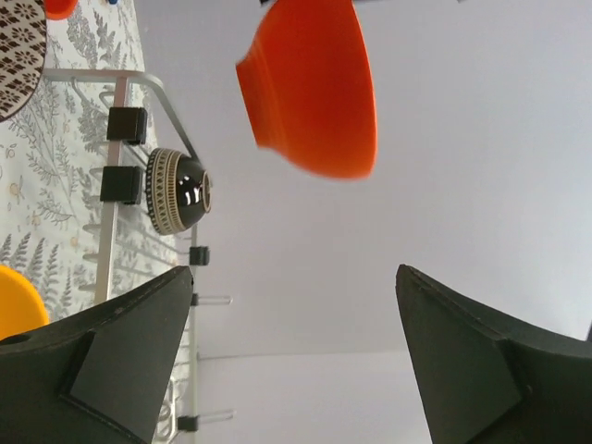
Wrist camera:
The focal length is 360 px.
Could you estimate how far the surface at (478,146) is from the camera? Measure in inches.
That's 26.3in.

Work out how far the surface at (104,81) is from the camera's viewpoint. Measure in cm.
31.5cm, roughly.

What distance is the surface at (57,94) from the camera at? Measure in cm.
Maybe 32.6cm.

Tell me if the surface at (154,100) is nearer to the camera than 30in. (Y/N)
Y

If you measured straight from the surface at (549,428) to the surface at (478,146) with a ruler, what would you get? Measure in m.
~0.697m

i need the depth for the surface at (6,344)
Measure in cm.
Estimated at 7.1cm.

